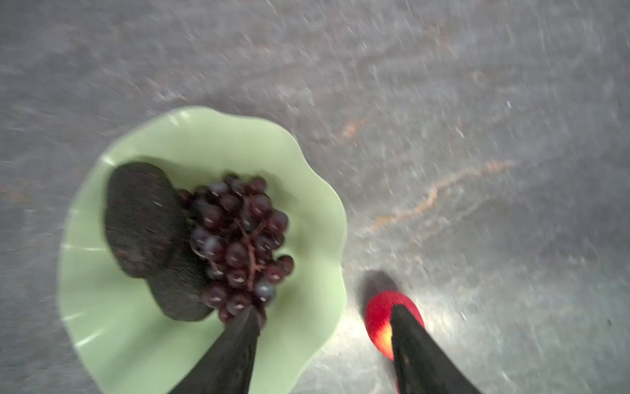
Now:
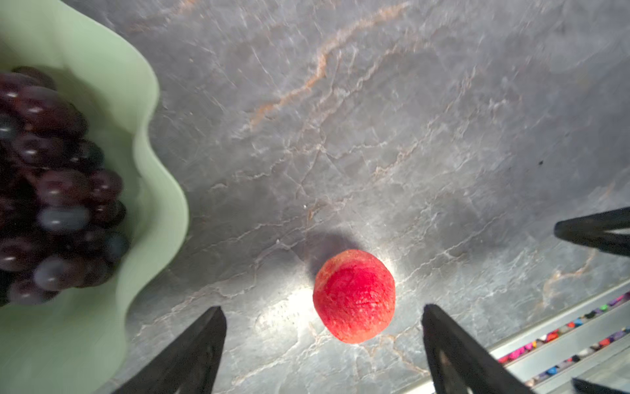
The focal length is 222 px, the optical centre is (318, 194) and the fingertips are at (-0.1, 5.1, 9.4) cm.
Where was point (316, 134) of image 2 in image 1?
[417, 248]
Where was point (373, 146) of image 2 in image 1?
[460, 268]
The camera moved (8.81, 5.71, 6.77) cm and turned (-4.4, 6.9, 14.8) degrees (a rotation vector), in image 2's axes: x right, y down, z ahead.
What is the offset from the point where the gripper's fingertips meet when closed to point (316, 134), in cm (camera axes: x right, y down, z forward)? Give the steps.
Match in image 1: (417, 248)
Lens distortion: small
Corrected for the turn = (417, 248) rotated by (4.4, -6.9, -14.8) degrees = (393, 206)
Parallax in x = 393 - 316 = 77 px
Pixels from centre = 393 - 318 = 75 px
Depth = (focal length * move right - pixels from centre * move ahead) / parallax = (222 * 8.81 - 75 * 6.77) / 77 = (1955.82 - 507.75) / 77 = 1448.07 / 77 = 18.8 cm
Right of the camera ≈ -0.2 cm
Down from the camera ≈ -4.7 cm
Offset = (right, down, depth) - fingertips = (-0.2, -4.7, 18.8) - (-0.1, 5.1, 9.4) = (-0.1, -9.8, 9.4) cm
Between the fingers? no
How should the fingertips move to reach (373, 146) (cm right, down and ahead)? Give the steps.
Match in image 1: (460, 268)
Lens distortion: small, but non-square pixels can throw off triangulation
Depth ≈ 19.2 cm
Right of the camera ≈ 4.8 cm
Down from the camera ≈ -3.8 cm
Offset = (right, down, depth) - fingertips = (4.8, -3.8, 19.2) - (-0.1, 5.1, 9.4) = (4.9, -8.9, 9.8) cm
Between the fingers? no
